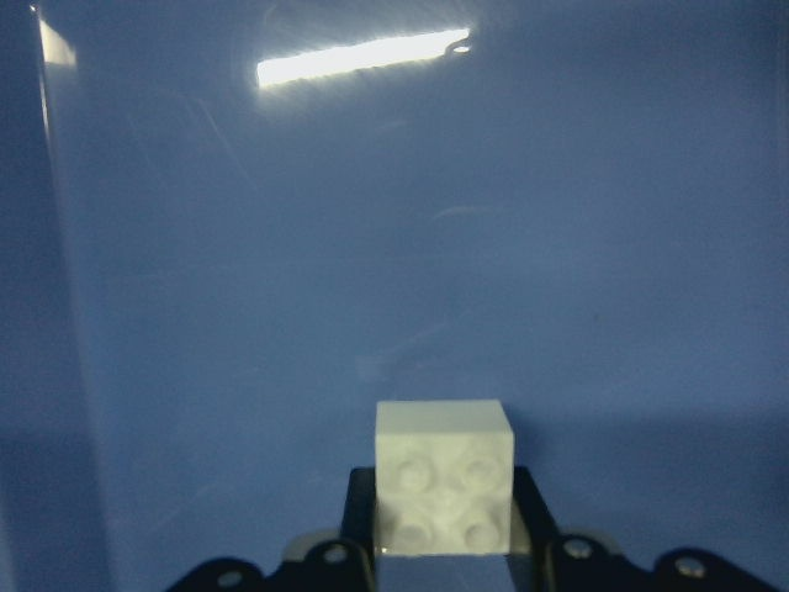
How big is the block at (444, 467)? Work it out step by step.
Real size ≈ 3.8 cm
Endpoints: (444, 401), (444, 554)
Size in pixels = 554 - 401 = 153 px
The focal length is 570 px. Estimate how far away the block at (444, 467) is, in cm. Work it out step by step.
Depth = focal length · real size / size in pixels = 570 · 3.8 / 153 = 14.2 cm
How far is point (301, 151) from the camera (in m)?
0.160
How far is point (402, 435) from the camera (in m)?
0.132
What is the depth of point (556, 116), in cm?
14.9
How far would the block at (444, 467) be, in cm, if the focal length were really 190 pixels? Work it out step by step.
Depth = focal length · real size / size in pixels = 190 · 3.8 / 153 = 4.7 cm
